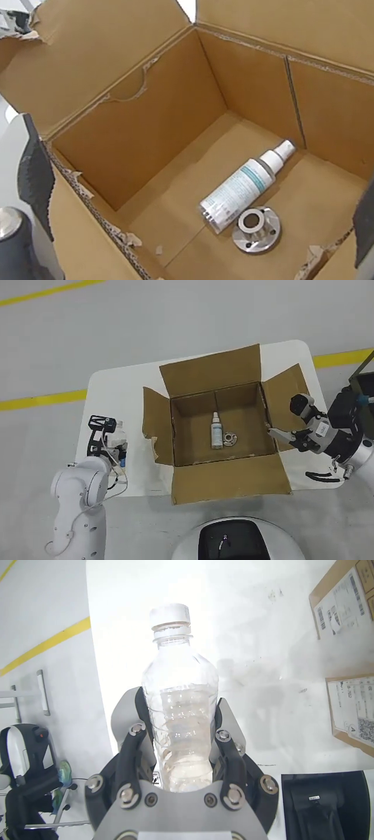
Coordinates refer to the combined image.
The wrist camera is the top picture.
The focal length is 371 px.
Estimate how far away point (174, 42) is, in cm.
45.6
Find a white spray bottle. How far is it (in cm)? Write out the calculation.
Position in the image: (245, 182)
Edges: (207, 221), (292, 144)
Apparent span = sqrt((292 - 207)^2 + (221 - 144)^2) = 115 px
Real span ≈ 13.7 cm
Distance = focal length * real span / apparent span = 371 * 13.7 / 115 = 44.2 cm
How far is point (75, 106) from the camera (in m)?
0.406
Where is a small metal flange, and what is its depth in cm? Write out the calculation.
Position in the image: (257, 231)
Edges: (239, 248), (275, 213)
Apparent span = sqrt((275 - 239)^2 + (248 - 213)^2) = 50 px
Real span ≈ 5.5 cm
Distance = focal length * real span / apparent span = 371 * 5.5 / 50 = 40.8 cm
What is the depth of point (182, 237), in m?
0.435
